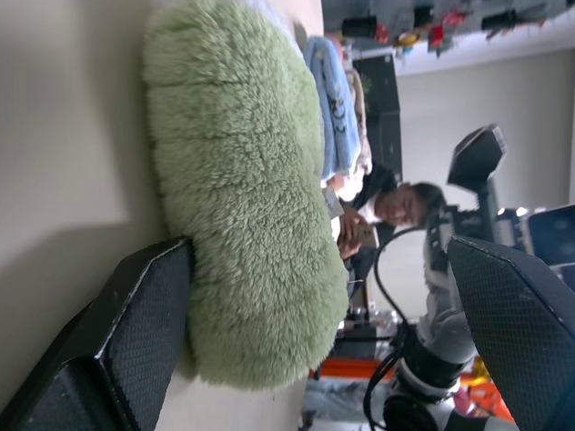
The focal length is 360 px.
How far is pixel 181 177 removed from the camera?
0.09 metres

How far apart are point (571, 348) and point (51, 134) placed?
102mm

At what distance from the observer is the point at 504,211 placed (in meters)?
0.25

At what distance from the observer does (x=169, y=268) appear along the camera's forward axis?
79 millimetres

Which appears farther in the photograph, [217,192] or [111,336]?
[217,192]

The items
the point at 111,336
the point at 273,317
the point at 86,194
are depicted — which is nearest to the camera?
the point at 111,336

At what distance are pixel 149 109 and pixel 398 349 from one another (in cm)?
37.6

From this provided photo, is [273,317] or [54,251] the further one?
[273,317]

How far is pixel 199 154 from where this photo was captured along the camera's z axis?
0.296 ft

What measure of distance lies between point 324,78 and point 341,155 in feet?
0.29

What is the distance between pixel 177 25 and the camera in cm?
8.5

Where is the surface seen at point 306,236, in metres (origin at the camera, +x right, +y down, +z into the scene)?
(0.006, 0.007, 0.108)

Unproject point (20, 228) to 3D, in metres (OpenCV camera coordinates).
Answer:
(-0.048, 0.002, 0.063)

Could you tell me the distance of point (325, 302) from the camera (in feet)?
0.37

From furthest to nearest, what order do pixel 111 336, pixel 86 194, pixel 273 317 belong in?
pixel 273 317 > pixel 86 194 > pixel 111 336

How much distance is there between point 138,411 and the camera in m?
0.06

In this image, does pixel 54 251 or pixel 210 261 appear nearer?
pixel 54 251

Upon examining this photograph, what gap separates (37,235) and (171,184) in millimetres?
33

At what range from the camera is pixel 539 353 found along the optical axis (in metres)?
0.06

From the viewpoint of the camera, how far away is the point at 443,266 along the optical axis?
28.1cm

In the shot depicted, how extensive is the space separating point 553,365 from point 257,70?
8.9 centimetres

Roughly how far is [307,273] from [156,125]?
6.0cm

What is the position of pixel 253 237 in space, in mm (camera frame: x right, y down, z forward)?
(-9, 6, 97)
